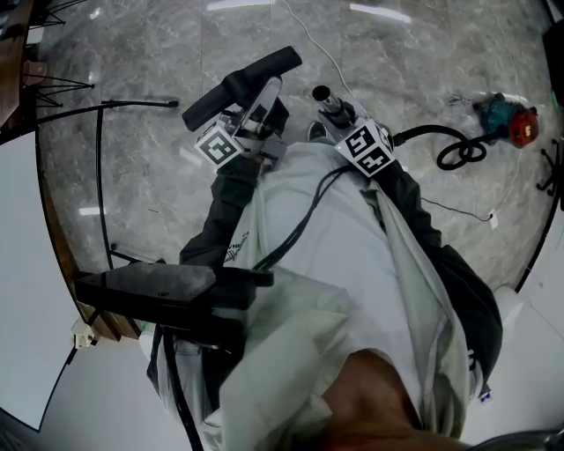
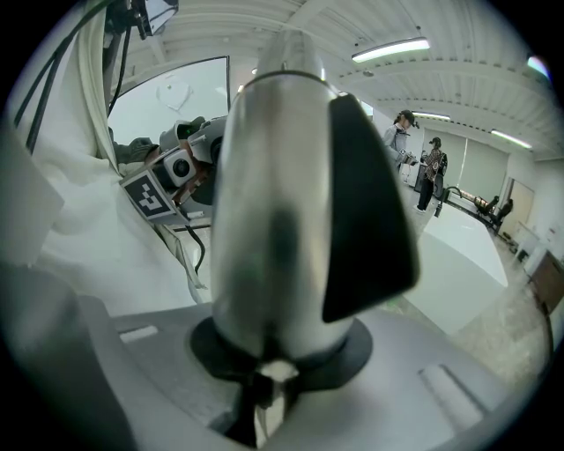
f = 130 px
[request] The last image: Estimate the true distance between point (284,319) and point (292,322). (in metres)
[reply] 0.004
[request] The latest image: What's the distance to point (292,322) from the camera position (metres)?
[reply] 0.059
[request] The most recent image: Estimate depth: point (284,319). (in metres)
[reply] 0.060
